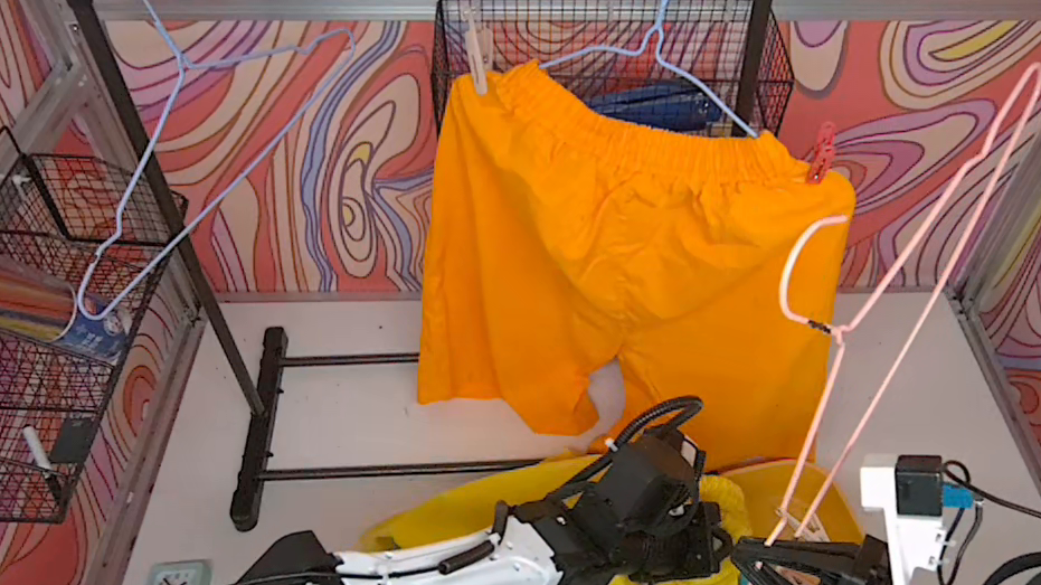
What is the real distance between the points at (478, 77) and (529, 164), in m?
0.097
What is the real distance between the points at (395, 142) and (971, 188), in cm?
78.8
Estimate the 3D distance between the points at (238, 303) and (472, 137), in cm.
61.3
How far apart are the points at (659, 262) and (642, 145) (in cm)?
12.4
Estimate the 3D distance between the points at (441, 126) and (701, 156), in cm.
27.2
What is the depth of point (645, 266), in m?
0.815
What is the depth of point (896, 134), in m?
1.049
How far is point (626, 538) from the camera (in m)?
0.659
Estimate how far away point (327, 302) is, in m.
1.262
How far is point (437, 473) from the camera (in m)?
1.008
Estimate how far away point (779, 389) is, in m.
0.858
